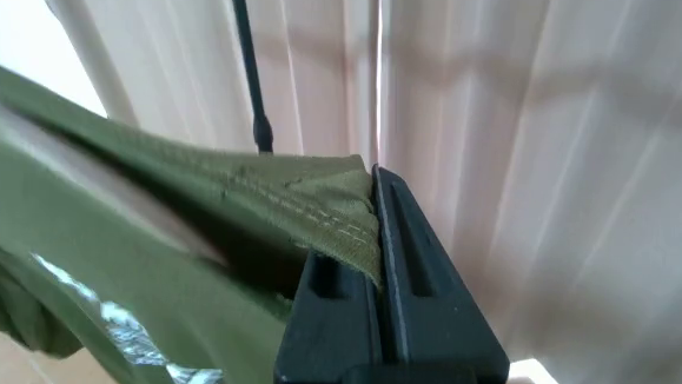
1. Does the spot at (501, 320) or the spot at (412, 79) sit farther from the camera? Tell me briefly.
The spot at (501, 320) is deeper.
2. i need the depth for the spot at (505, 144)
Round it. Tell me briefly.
Depth: 71 centimeters.
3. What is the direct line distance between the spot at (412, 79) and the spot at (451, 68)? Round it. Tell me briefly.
The distance is about 7 centimeters.
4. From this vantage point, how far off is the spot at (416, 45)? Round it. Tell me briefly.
That's 67 centimeters.
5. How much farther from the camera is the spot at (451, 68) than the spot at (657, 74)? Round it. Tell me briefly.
Estimated 13 centimeters.
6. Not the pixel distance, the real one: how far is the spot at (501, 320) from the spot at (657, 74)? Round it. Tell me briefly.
approx 77 centimeters
